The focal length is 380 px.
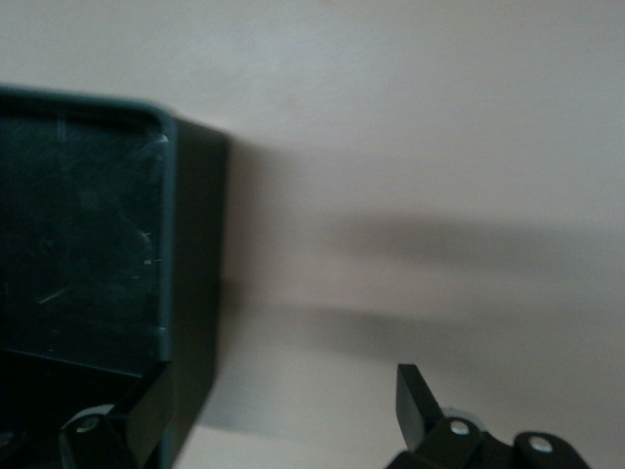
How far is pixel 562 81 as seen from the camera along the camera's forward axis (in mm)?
236

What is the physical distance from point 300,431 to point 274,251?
0.16 metres

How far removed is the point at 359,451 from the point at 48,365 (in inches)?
10.97

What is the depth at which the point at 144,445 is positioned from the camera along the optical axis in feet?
0.40

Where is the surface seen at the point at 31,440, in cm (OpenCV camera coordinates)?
(-20.0, 14.5, 26.6)

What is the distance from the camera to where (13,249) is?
1.043 ft

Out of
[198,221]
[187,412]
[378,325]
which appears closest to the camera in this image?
[198,221]

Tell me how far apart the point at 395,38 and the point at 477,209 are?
0.13 metres

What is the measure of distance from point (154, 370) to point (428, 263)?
19.7 cm

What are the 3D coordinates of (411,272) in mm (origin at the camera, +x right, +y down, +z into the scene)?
(70, 26, 276)

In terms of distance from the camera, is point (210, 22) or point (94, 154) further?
point (94, 154)

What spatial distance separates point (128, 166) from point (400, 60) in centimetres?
21.3

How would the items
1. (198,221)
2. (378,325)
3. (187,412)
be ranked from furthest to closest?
(378,325)
(187,412)
(198,221)

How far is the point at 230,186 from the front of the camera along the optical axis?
28.3 cm

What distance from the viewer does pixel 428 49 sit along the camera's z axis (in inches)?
9.60

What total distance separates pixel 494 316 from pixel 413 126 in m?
0.15

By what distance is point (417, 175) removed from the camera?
10.28 inches

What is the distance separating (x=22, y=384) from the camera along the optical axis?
0.30m

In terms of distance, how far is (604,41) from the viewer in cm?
22.9

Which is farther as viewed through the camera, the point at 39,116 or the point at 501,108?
the point at 39,116

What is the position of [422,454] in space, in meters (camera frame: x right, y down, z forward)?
(0.026, 0.053, 0.091)

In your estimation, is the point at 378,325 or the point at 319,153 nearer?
the point at 319,153

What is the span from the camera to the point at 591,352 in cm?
26.8
